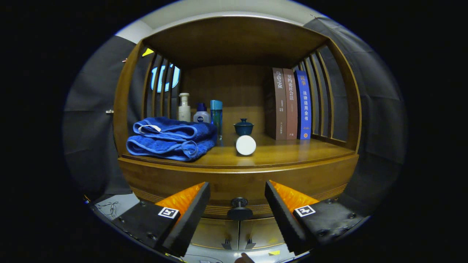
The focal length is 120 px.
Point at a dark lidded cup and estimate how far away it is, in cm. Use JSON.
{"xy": [244, 126], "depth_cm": 39.2}
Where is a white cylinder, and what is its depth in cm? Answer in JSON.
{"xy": [245, 145], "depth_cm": 21.1}
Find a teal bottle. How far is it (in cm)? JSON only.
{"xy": [216, 115], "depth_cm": 37.3}
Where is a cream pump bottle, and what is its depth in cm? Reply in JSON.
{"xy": [184, 107], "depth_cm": 37.7}
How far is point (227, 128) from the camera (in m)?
0.515
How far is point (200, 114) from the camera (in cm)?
39.8
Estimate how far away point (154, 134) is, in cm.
19.4
